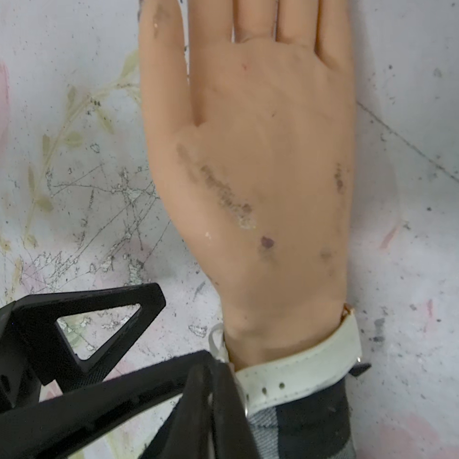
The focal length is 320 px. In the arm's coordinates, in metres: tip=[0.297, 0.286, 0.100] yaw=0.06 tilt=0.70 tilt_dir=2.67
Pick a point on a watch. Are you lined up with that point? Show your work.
Watch: at (302, 369)
Spot straight below the gripper: (259, 333)
Gap right in the picture ≈ 0.014 m
Gap up in the picture ≈ -0.012 m
Picture right, in the arm's axes = (cos(yaw), sin(yaw)) = (cos(0.06), sin(0.06)) = (0.998, 0.060)
Picture up, in the arm's axes = (-sin(yaw), cos(yaw)) = (-0.060, 0.998)
Move = gap right × picture right + gap up × picture up = 0.014 × (0.998, 0.060) + (-0.012) × (-0.060, 0.998) = (0.015, -0.011) m
Goal = tip + move = (0.297, 0.286) + (0.015, -0.011) = (0.312, 0.275) m
Distance to move = √(0.015² + (-0.011)²) = 0.019 m
Lined up (within 0.02 m)? 0.019 < 0.02, so yes
